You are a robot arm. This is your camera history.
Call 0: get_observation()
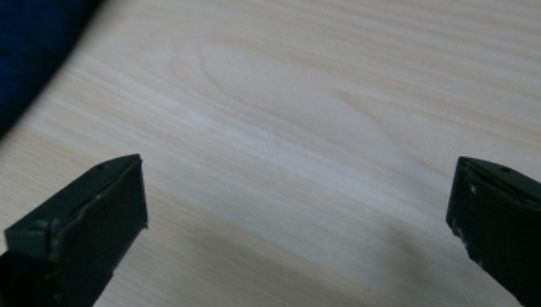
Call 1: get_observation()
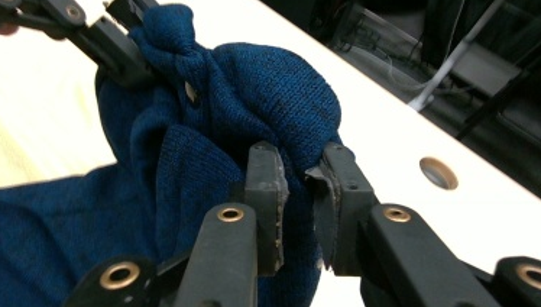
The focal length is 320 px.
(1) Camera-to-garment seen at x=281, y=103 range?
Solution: 9.3 centimetres.
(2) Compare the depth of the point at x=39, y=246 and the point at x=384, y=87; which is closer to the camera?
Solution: The point at x=39, y=246.
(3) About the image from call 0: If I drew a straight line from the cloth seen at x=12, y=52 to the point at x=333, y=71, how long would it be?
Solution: 15.2 centimetres.
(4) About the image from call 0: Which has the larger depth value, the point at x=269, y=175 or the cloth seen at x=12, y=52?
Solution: The cloth seen at x=12, y=52.
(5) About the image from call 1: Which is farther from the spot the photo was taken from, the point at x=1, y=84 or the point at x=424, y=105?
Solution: The point at x=424, y=105.
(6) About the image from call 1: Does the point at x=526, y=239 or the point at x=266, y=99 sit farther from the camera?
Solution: The point at x=526, y=239.
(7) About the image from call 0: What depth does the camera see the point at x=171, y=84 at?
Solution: 14.2 centimetres.
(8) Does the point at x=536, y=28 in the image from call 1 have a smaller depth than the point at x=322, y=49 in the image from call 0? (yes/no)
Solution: No.
